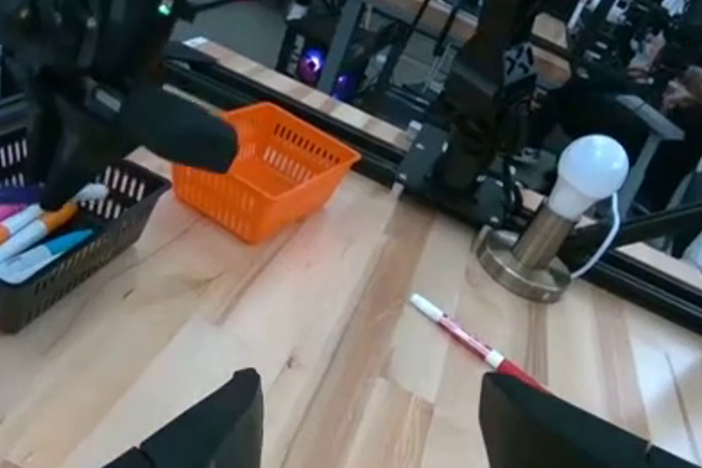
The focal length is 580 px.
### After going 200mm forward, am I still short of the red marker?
yep

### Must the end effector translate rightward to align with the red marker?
yep

